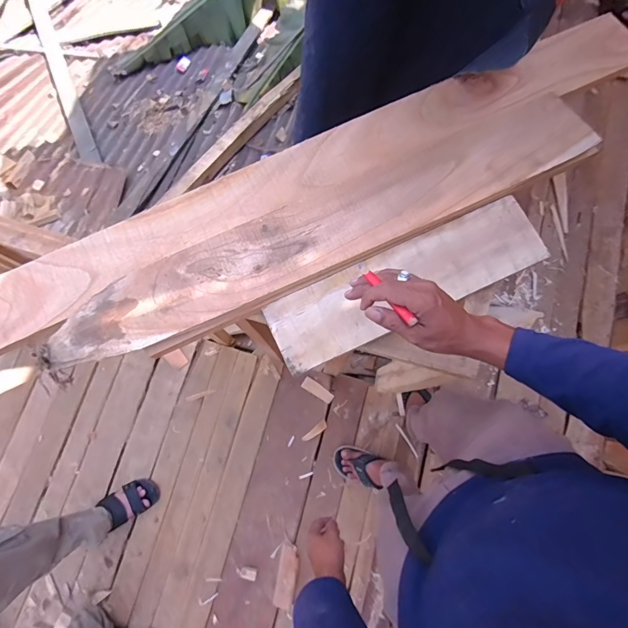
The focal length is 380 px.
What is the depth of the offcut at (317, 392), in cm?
134.2
